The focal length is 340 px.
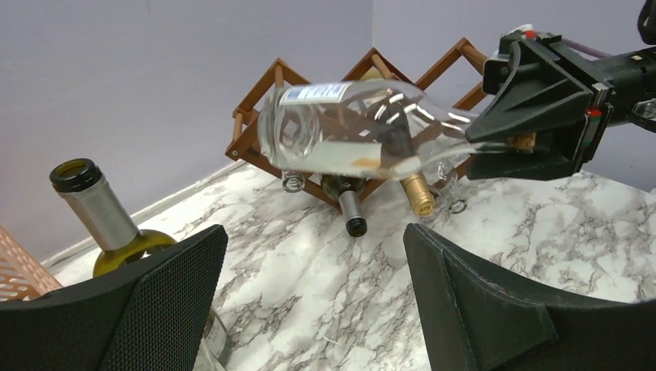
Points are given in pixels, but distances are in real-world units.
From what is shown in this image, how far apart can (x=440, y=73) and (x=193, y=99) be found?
0.44m

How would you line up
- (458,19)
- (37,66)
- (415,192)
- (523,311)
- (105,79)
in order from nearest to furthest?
(523,311)
(415,192)
(37,66)
(105,79)
(458,19)

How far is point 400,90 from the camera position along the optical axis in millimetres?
301

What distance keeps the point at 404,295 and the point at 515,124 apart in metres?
0.30

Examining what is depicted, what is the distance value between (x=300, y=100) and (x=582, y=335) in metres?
0.30

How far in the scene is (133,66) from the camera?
518 mm

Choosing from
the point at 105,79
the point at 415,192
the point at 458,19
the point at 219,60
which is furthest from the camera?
the point at 458,19

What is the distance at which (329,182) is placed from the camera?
515 mm

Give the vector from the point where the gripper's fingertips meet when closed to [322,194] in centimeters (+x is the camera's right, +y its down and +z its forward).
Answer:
(-0.6, -1.1, 40.1)

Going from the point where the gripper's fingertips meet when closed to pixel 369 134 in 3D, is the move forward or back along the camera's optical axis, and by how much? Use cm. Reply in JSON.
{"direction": "forward", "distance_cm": 15.4}

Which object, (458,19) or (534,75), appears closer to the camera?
(534,75)

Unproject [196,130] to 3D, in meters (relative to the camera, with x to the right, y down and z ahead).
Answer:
(-0.258, -0.114, 0.643)

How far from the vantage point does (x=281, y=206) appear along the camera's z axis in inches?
24.05

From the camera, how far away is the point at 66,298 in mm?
69

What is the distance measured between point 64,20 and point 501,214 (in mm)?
705

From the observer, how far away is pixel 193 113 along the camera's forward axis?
62.2cm

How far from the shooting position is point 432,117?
0.28 m

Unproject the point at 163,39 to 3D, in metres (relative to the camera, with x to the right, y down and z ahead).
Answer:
(-0.267, -0.241, 0.530)

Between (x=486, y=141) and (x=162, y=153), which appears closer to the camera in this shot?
(x=486, y=141)

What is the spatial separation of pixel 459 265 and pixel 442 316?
0.02 m

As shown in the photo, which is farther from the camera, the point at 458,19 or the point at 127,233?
the point at 458,19

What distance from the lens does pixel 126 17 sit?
1.587 ft

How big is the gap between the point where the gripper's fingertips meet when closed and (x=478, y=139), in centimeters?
15.3

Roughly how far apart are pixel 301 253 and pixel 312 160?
0.23 metres

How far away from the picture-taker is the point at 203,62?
1.944ft

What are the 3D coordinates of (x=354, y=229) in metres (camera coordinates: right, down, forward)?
(0.032, 0.053, 0.452)

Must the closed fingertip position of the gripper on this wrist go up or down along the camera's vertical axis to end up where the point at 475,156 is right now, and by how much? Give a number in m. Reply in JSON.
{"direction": "up", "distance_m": 0.046}
